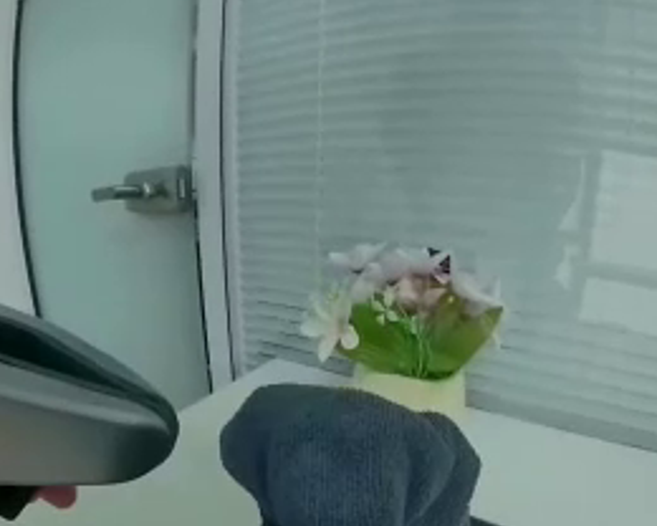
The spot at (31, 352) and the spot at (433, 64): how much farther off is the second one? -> 310 millimeters
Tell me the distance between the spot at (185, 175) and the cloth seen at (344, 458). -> 582 millimeters
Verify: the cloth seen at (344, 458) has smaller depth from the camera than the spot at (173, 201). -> Yes
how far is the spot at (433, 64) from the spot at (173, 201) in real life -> 421 millimeters
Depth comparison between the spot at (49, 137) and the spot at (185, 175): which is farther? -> The spot at (49, 137)
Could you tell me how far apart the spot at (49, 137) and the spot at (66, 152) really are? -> 123 millimeters
